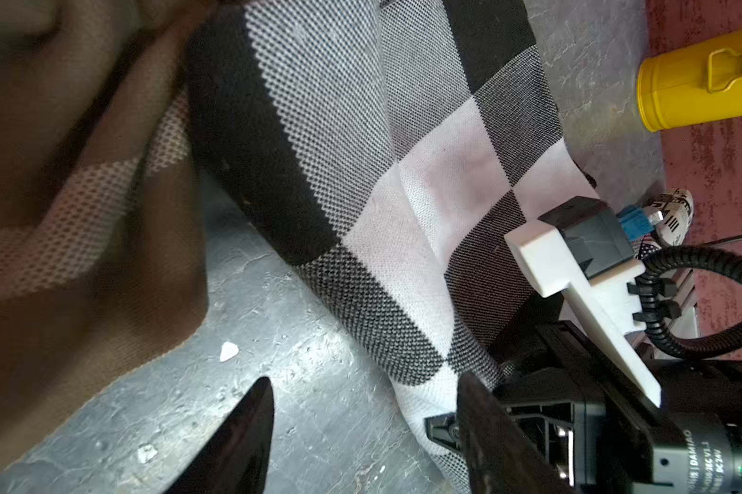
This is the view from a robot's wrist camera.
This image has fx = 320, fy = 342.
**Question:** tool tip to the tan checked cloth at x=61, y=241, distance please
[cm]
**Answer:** Looks like 10.7 centimetres.

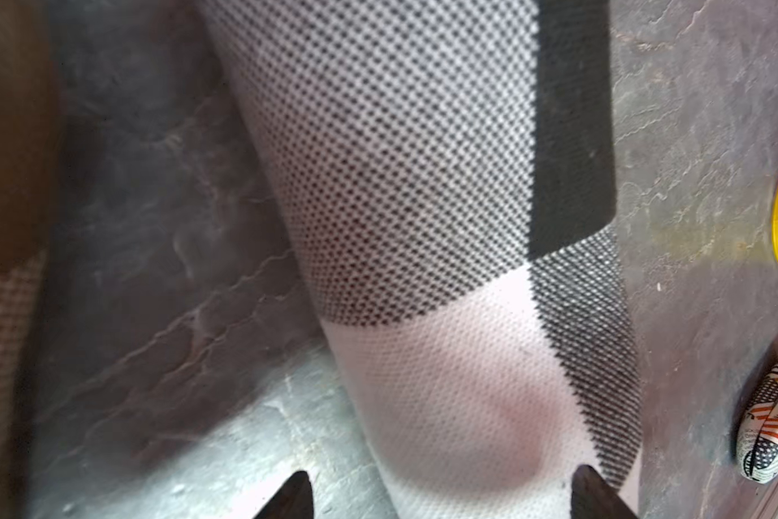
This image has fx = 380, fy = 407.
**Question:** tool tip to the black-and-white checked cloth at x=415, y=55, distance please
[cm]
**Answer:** Looks like 9.2 centimetres.

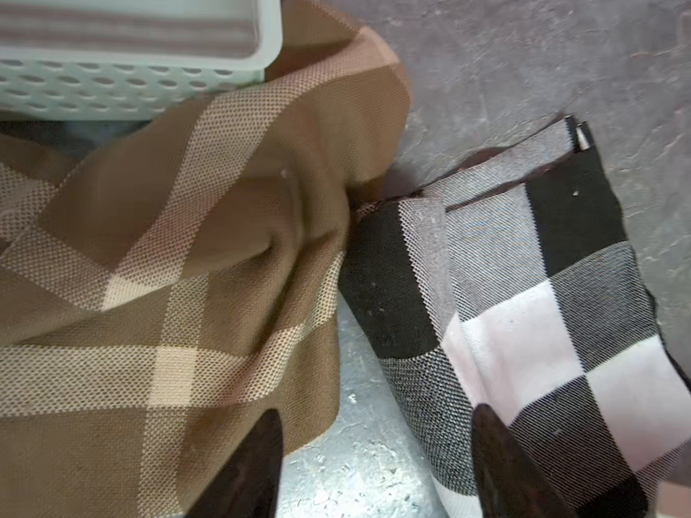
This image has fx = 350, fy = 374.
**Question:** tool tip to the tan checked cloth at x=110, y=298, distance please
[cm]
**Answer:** Looks like 16.6 centimetres.

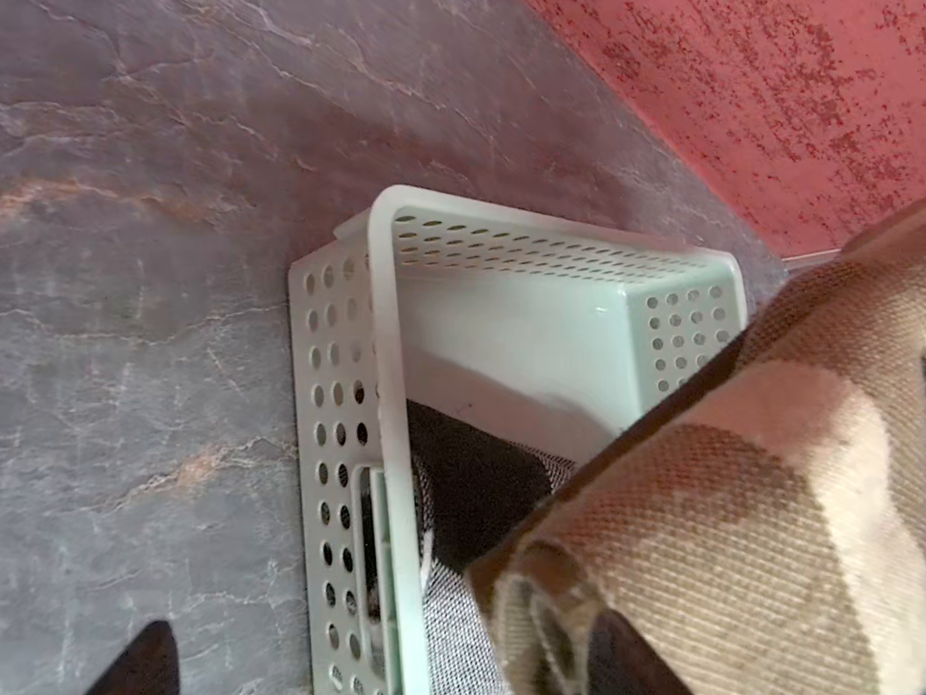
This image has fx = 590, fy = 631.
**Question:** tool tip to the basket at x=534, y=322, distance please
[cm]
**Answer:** Looks like 31.8 centimetres.

